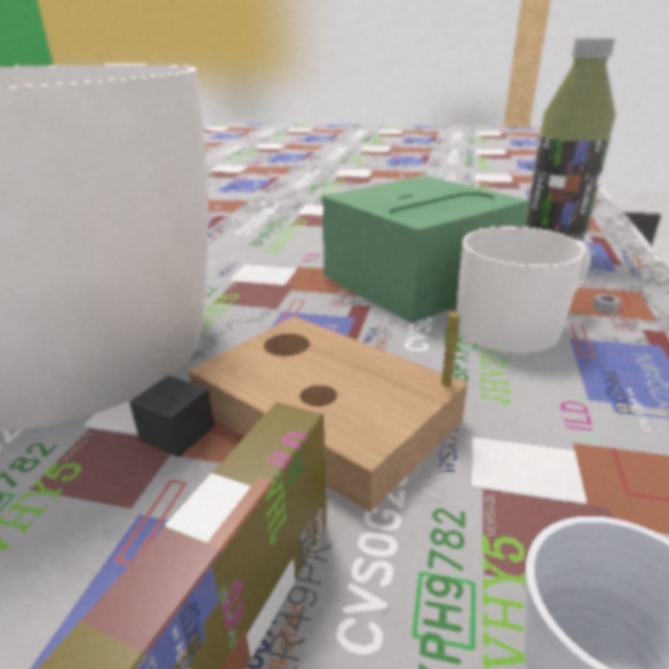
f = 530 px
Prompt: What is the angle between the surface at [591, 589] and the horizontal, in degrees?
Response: 80 degrees

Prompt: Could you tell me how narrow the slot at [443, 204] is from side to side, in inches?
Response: 1.3 inches

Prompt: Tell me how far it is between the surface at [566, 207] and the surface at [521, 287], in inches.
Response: 7.2 inches

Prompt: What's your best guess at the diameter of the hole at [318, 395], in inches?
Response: 0.8 inches

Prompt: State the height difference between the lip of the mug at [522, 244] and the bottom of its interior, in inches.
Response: 2.3 inches

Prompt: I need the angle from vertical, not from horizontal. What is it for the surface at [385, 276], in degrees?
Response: 0 degrees

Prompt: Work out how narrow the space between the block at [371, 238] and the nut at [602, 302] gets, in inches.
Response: 2.5 inches

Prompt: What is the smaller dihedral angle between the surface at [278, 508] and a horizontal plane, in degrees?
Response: 90 degrees

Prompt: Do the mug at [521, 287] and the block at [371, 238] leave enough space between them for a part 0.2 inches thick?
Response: yep

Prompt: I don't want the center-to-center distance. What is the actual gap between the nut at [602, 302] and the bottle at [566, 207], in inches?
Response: 3.4 inches

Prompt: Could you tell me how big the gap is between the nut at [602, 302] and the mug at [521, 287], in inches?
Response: 0.8 inches

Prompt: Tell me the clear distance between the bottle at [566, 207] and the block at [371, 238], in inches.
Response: 2.4 inches

